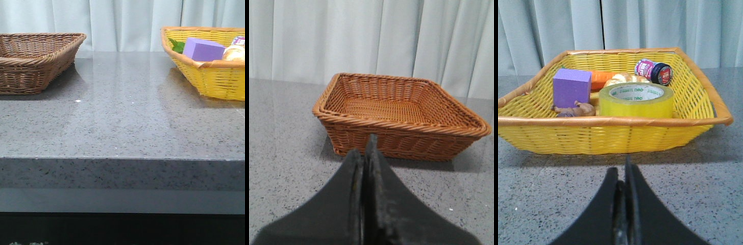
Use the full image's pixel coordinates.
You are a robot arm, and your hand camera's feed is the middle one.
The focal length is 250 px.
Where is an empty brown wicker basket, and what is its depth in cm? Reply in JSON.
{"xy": [399, 133], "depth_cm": 31.9}
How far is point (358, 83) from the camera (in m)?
0.621
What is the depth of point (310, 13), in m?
0.715
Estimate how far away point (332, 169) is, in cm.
32.0
